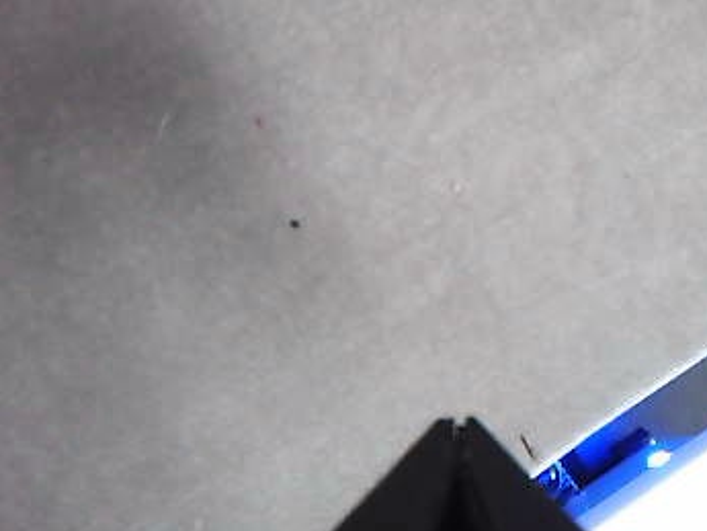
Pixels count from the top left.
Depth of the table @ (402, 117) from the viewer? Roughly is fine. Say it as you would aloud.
Thirty-two centimetres
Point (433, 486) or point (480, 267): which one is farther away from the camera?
Point (480, 267)
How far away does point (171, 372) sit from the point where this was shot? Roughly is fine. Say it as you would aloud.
Thirty centimetres
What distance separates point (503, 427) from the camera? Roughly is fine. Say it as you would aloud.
Thirty-one centimetres
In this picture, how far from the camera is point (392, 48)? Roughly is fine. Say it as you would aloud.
Thirty-three centimetres
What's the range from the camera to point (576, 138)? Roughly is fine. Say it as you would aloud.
Thirty-three centimetres
